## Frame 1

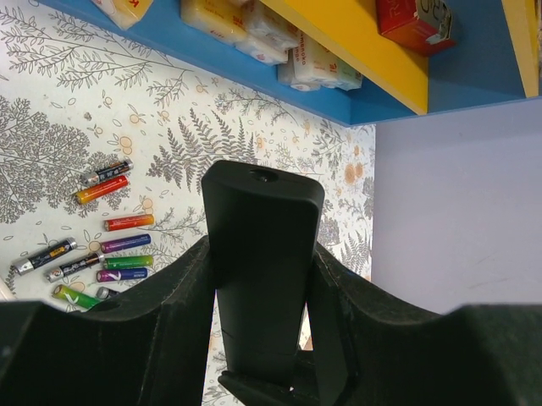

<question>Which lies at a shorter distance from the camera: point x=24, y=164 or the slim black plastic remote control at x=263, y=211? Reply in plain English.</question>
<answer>The nearer to the camera, of point x=24, y=164 and the slim black plastic remote control at x=263, y=211, is the slim black plastic remote control at x=263, y=211.</answer>
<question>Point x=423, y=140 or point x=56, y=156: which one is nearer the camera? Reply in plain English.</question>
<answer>From the camera's viewpoint, the closer of point x=423, y=140 and point x=56, y=156 is point x=56, y=156.</answer>
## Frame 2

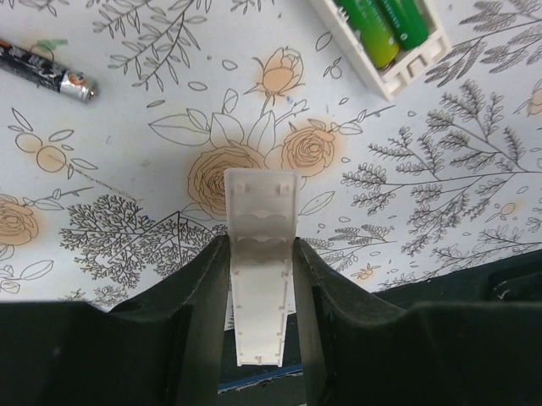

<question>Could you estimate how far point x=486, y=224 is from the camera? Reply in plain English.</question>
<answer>From the look of it, point x=486, y=224 is 207 millimetres from the camera.</answer>
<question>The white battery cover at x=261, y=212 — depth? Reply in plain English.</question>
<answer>The camera sees the white battery cover at x=261, y=212 at a depth of 135 millimetres.</answer>
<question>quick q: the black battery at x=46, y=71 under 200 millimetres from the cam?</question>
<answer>Yes</answer>
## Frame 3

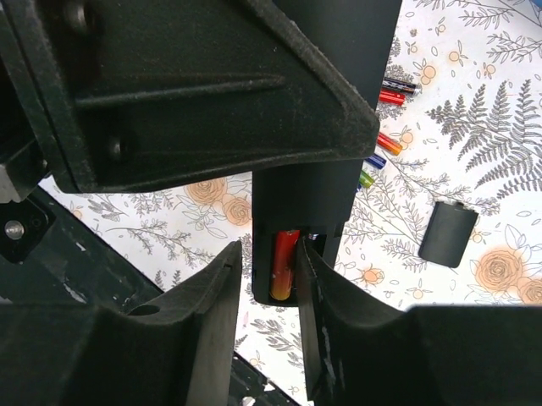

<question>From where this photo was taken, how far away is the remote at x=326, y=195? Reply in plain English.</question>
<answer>The distance from the camera to the remote at x=326, y=195 is 117 millimetres.</answer>
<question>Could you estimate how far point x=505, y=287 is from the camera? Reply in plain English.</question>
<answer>Looking through the camera, point x=505, y=287 is about 312 millimetres away.</answer>
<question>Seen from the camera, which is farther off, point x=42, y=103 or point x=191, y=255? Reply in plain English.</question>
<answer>Of point x=42, y=103 and point x=191, y=255, the one with the larger depth is point x=191, y=255.</answer>
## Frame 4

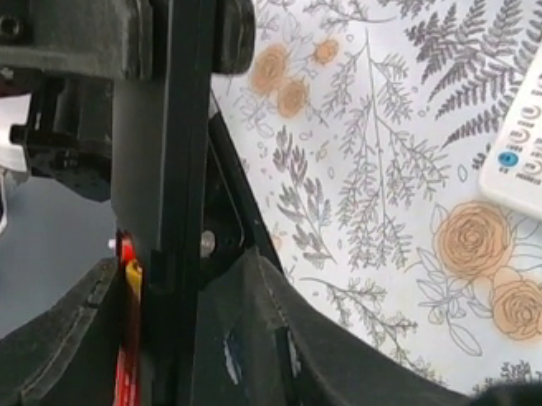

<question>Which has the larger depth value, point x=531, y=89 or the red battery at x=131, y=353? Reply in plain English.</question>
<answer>Of point x=531, y=89 and the red battery at x=131, y=353, the more remote from the camera is point x=531, y=89.</answer>
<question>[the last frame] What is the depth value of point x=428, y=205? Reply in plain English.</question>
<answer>Point x=428, y=205 is at a depth of 357 millimetres.</answer>
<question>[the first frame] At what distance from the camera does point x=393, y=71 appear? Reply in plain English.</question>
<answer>Seen from the camera, point x=393, y=71 lies at a depth of 404 millimetres.</answer>
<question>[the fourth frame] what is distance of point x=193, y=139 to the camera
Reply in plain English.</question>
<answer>Point x=193, y=139 is at a depth of 118 millimetres.</answer>
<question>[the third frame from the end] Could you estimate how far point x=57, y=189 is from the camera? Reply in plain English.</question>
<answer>The depth at point x=57, y=189 is 150 millimetres.</answer>
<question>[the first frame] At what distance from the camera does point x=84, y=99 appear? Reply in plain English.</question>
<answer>The range from the camera to point x=84, y=99 is 272 millimetres.</answer>
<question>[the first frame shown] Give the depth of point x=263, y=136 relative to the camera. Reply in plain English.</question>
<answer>The depth of point x=263, y=136 is 440 millimetres.</answer>
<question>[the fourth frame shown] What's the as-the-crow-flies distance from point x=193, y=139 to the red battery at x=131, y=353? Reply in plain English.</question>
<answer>Between point x=193, y=139 and the red battery at x=131, y=353, the distance is 50 millimetres.</answer>
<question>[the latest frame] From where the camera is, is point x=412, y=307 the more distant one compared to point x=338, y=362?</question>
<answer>Yes</answer>
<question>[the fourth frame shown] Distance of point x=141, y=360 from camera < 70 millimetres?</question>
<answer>No</answer>
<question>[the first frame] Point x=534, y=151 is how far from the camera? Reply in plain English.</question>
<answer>The distance between the lens and point x=534, y=151 is 572 millimetres.</answer>
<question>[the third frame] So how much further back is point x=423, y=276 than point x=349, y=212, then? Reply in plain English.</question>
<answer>The range offset of point x=423, y=276 beyond point x=349, y=212 is 191 millimetres.</answer>
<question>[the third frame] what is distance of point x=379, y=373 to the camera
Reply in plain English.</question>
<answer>The depth at point x=379, y=373 is 43 millimetres.</answer>
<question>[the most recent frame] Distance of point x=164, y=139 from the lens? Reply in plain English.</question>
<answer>Measured from the camera, point x=164, y=139 is 116 millimetres away.</answer>
